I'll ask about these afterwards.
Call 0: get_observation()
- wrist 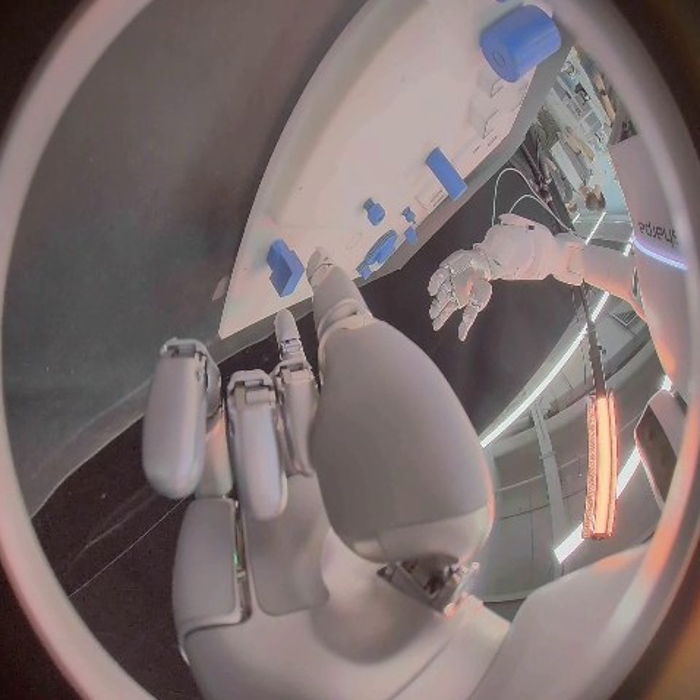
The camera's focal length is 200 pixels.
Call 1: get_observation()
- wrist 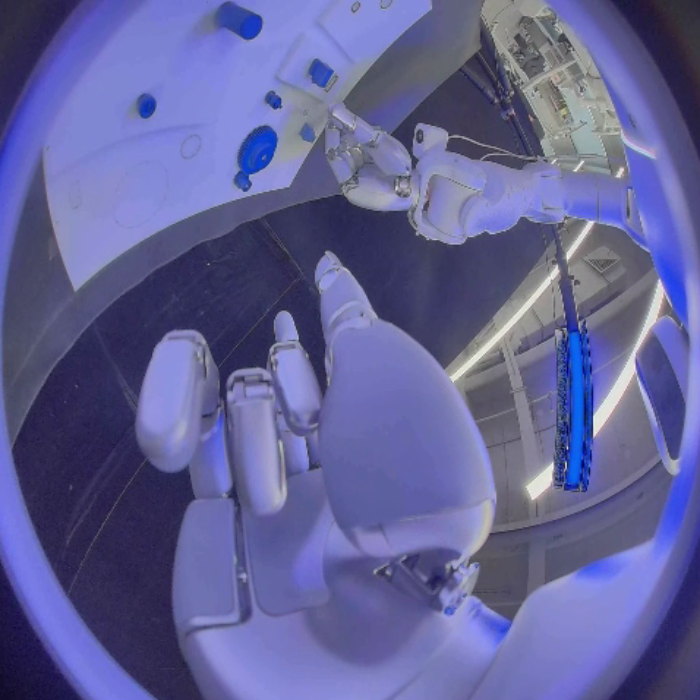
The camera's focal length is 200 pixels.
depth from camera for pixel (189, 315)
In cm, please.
61.6
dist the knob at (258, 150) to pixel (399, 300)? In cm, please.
100.9
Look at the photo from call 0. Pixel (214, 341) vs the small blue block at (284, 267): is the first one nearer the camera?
No
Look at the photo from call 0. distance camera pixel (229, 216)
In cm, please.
8.0
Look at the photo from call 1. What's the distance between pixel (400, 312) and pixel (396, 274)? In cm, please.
18.5
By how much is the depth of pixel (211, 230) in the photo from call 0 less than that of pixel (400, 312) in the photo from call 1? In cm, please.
106.0
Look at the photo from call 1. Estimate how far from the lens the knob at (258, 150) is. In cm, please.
18.5
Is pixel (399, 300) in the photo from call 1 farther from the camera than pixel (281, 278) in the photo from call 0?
Yes
